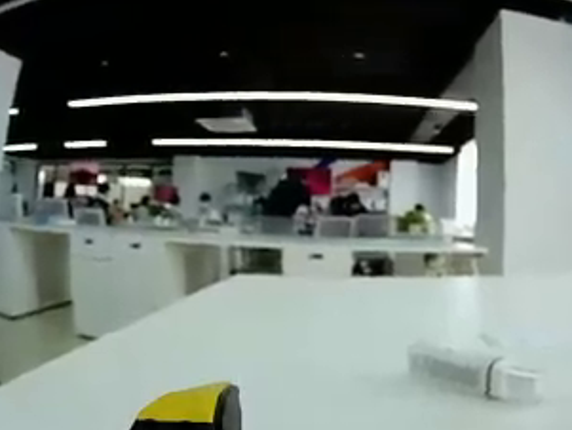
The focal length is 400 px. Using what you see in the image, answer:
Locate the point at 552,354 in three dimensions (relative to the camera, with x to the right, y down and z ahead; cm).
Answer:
(26.2, 15.1, 33.1)

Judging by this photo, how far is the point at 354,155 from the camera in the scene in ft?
16.52

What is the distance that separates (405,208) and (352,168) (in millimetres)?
840

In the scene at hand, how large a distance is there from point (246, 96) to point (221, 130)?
76.0 cm

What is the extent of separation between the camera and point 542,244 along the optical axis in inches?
93.25

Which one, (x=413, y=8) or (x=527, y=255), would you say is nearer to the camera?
(x=527, y=255)

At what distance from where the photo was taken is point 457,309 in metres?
0.61

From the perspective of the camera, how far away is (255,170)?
5296mm

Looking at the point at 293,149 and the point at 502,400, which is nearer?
the point at 502,400

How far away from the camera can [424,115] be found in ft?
14.87

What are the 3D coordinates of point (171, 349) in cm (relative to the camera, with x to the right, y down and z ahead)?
(-13.7, 14.5, 42.7)

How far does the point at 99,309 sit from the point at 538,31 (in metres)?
3.84

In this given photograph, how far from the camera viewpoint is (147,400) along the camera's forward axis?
0.29m

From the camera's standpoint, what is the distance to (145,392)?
0.997ft

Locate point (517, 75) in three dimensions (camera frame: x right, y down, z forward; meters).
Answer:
(1.617, -1.034, 2.431)

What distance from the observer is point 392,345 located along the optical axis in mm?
434

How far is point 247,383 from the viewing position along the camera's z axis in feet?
1.10

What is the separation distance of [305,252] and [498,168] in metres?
1.49

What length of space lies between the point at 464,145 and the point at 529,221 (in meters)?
2.24

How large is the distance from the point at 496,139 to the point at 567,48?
38.75 inches

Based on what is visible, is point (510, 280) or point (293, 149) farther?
point (293, 149)

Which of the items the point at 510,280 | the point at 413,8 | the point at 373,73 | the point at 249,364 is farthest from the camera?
the point at 373,73

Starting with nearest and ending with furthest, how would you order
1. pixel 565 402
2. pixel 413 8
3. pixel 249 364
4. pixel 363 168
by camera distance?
pixel 565 402 → pixel 249 364 → pixel 413 8 → pixel 363 168
